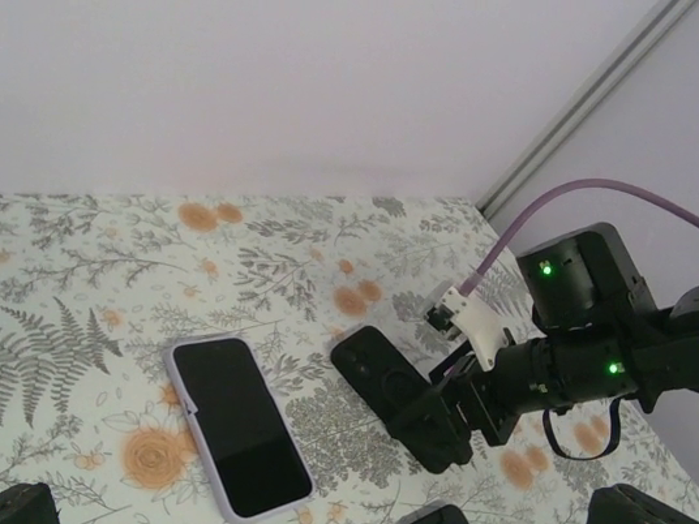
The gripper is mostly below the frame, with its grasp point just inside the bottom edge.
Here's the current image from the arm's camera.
Query: is the lilac case at 231,515 left of the jaws
Result: Yep
Query: What's the along-axis gap between the gripper tips and the phone at 254,463? Roughly is fine.
Result: 258 mm
Query: What forward advance puts the fingertips level with the lilac case at 231,515? Roughly is fine.
Result: 220 mm
Query: Which way is the phone at 254,463 from the fingertips, left or right, and how far? Roughly is fine.
Result: 48 mm to the left
Query: What is the up/down distance the TCP must travel in the tool frame to align with the lilac case at 231,515? Roughly is fine.
Result: 220 mm down
